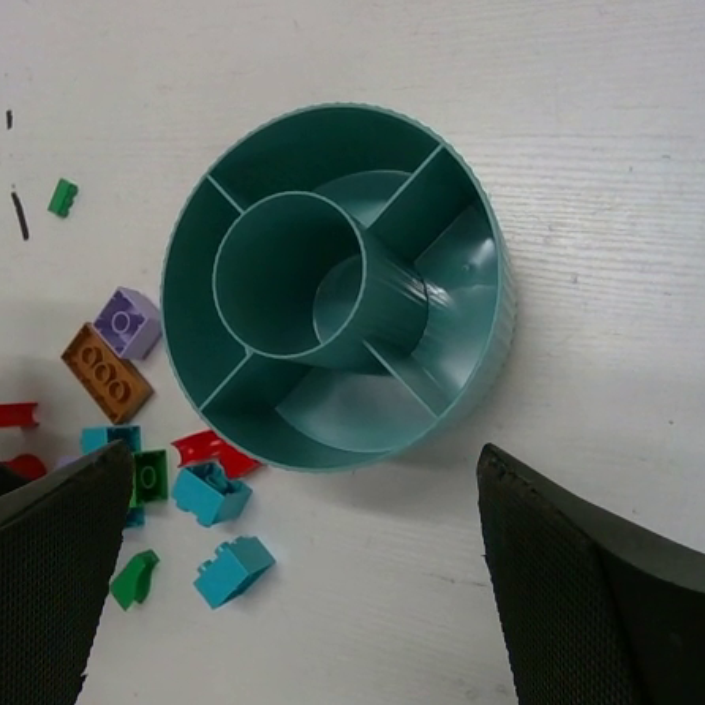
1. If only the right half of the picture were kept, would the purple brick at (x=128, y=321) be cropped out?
yes
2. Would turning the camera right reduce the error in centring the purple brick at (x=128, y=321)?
no
